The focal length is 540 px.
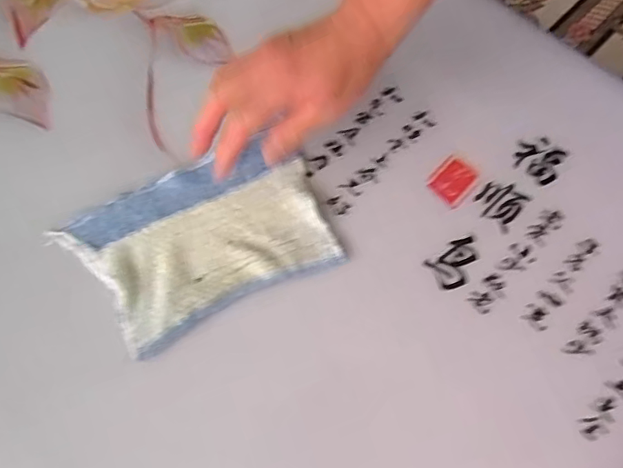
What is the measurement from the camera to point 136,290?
393mm

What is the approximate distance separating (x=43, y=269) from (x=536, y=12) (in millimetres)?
1033

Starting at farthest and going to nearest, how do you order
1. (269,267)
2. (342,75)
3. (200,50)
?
(200,50) → (269,267) → (342,75)

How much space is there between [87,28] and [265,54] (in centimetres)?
23.6

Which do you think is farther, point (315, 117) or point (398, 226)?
point (398, 226)

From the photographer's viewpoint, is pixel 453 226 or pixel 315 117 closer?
pixel 315 117

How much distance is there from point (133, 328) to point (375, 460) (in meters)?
0.282

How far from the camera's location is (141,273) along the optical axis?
1.310 feet

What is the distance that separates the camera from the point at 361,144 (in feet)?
1.499

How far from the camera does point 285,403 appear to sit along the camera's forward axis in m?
0.583

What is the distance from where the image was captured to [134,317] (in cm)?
38.6

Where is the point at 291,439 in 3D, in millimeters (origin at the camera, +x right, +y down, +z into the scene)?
(-20, 214, 558)

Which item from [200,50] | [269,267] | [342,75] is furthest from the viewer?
[200,50]

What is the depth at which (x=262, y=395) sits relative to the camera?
0.585 m

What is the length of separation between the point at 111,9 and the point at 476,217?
0.390m

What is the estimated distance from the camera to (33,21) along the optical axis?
50.4cm

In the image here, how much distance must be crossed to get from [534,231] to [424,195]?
0.298ft

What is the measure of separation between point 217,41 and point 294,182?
168 mm

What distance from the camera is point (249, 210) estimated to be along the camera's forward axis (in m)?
0.425

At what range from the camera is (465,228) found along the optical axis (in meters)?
0.430

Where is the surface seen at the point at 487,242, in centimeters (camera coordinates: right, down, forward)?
(13.9, 0.7, 42.4)

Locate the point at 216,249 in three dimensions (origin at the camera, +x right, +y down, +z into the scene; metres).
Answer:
(-0.073, 0.012, 0.411)

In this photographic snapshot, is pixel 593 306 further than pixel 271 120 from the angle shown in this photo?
Yes
